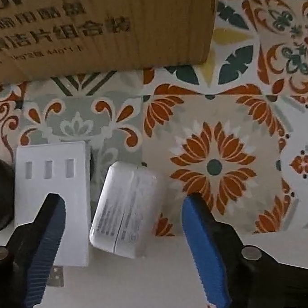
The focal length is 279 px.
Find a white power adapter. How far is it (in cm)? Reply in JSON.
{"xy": [128, 209], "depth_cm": 12.2}
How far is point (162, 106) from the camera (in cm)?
18.3
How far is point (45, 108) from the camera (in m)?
0.197
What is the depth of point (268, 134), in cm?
16.5
